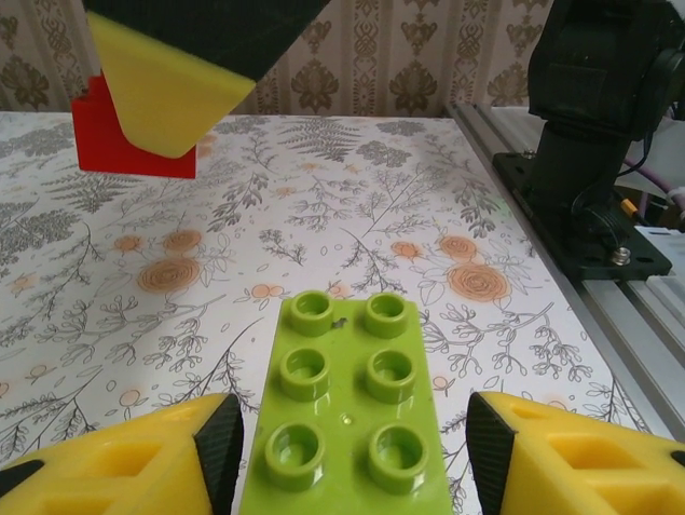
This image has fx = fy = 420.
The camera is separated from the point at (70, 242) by 308 millimeters.
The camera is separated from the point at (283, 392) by 83 millimeters.
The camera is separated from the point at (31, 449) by 177 millimeters.
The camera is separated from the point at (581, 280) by 276 millimeters.
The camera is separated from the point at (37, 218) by 335 millimeters.
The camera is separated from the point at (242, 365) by 216 millimeters.
